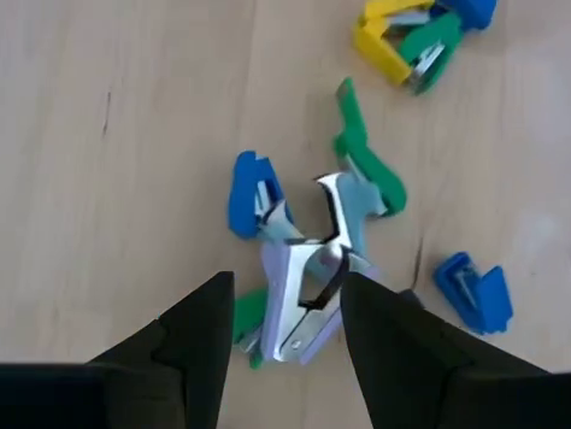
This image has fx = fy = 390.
Q: What would the blue staple remover seen at (476, 294) measure tip to tip?
A: 4.1 cm
Q: Determine whether the blue staple remover seen at (476, 294) is narrower than 5 cm.
A: Yes
